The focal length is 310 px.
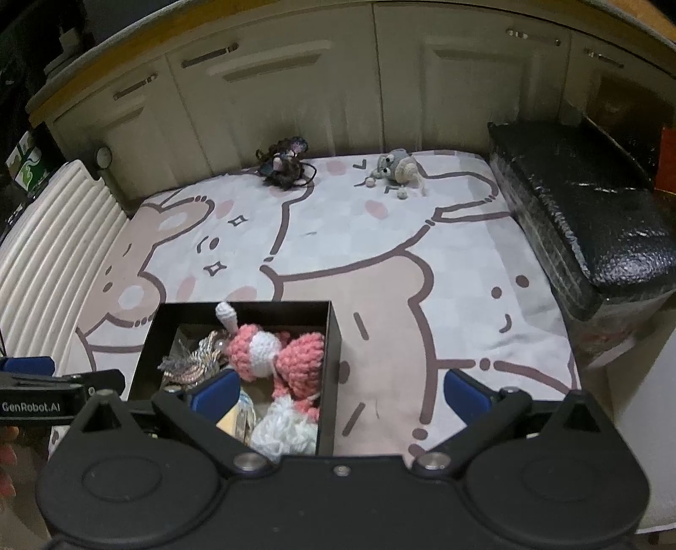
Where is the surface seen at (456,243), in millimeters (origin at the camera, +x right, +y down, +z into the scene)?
(147, -63, 397)

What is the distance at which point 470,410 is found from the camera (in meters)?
0.10

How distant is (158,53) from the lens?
0.34 meters

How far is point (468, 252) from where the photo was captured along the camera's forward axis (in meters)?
0.39

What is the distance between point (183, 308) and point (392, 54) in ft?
1.56

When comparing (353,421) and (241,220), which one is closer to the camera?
(353,421)

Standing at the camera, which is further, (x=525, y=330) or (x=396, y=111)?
(x=396, y=111)

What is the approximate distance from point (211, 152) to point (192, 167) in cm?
5.8

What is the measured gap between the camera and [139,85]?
0.39m

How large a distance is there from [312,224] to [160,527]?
1.429ft

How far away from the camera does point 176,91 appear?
0.42 metres

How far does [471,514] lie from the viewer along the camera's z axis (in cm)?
4.0

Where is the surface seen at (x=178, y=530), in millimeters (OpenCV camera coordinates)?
(-26, 37, 33)

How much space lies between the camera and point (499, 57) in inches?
14.47

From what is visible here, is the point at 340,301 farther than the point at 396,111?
No

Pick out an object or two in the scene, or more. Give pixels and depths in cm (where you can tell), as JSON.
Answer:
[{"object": "dark tangled doll", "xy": [285, 167], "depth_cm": 49.0}, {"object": "grey knitted toy", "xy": [397, 167], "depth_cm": 45.7}, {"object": "white yarn ball", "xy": [287, 432], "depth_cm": 23.0}, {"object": "black box", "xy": [336, 339]}, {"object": "pink knitted doll", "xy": [279, 351], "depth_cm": 28.8}, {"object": "cartoon-print mat", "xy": [380, 271], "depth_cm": 38.0}]

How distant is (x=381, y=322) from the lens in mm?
338

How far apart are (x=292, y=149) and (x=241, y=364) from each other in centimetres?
37.6
